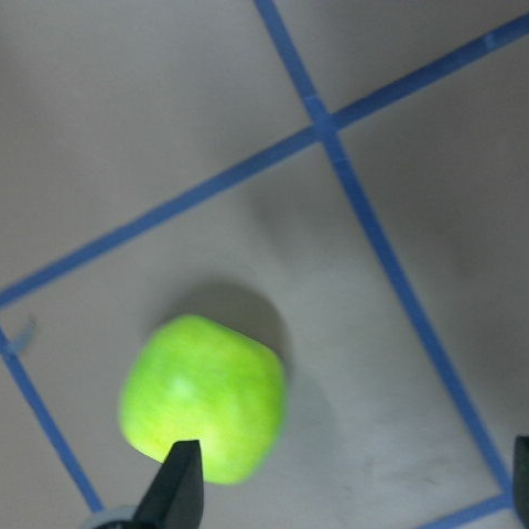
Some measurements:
How far does the hand need to go straight ahead to be even with the green apple?
(A) 164 mm
(B) 78 mm
(C) 345 mm
Answer:
B
Find the left/right offset of the green apple relative to the tips of the gripper.
(A) 65 mm to the right
(B) 65 mm to the left
Answer:
B
